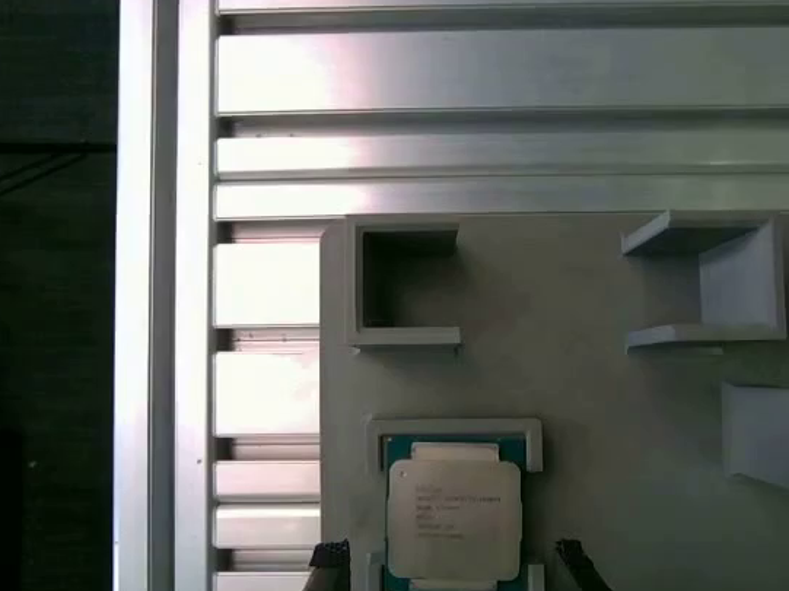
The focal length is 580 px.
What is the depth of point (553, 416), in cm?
20.3
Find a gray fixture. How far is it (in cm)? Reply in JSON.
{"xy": [715, 288], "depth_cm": 19.5}
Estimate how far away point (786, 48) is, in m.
0.214
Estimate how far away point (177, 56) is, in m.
0.220
